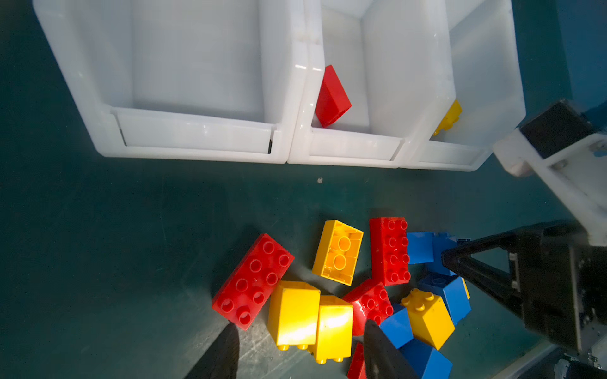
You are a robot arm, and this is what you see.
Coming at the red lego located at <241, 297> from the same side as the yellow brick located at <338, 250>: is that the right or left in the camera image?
right
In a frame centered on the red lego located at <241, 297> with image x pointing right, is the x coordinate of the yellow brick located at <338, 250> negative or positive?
positive
